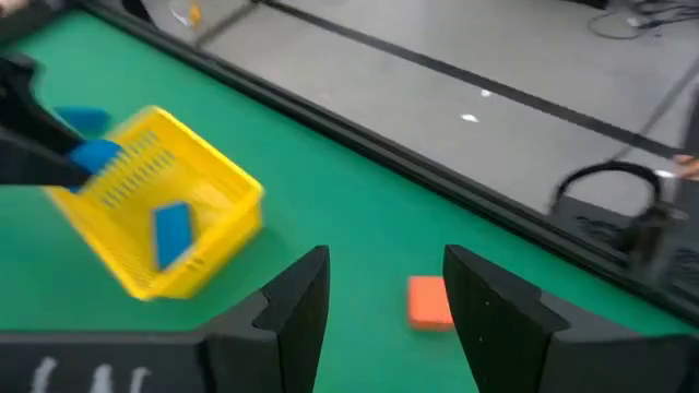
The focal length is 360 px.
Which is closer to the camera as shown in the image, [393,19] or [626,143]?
[626,143]

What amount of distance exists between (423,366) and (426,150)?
3.941 ft

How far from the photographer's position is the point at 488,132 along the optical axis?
1410mm

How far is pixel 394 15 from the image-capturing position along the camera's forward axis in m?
1.88

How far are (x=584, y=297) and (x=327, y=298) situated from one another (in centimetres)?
25.1

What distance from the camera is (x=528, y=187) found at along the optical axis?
1.26 meters

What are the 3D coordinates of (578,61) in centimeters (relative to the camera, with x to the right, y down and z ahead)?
(103.2, -62.5, 158.8)

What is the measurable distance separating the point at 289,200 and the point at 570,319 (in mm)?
288

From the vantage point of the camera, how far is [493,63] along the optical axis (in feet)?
5.32

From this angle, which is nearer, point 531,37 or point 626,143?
point 626,143

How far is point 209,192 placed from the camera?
0.34 meters

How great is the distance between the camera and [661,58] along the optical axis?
1.56m

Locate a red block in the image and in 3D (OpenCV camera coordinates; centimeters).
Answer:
(429, 302), at (5.4, 7.1, 24.3)

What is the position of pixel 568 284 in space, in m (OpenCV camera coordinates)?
(0.167, 0.066, 0.270)

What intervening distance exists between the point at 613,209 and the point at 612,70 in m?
0.76

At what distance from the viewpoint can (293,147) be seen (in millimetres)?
365

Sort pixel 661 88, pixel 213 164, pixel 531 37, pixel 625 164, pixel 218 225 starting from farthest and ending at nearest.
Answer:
pixel 531 37 > pixel 661 88 > pixel 625 164 > pixel 213 164 > pixel 218 225

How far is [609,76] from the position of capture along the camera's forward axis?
1.52 m
